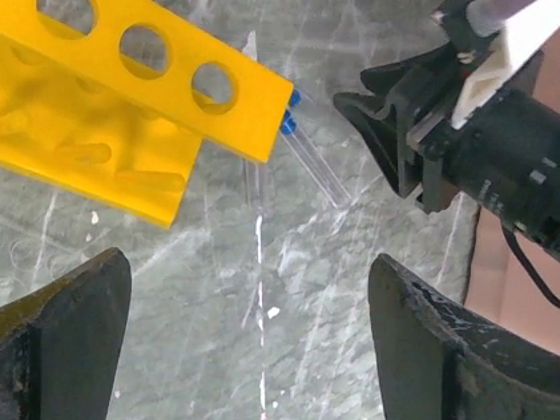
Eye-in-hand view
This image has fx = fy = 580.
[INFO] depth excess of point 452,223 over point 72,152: 173 millimeters
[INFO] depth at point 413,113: 247 millimeters
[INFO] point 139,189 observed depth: 300 millimeters
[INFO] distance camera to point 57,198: 292 millimeters
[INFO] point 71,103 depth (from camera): 278 millimeters
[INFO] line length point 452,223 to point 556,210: 203 millimeters
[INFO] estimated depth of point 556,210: 251 millimeters
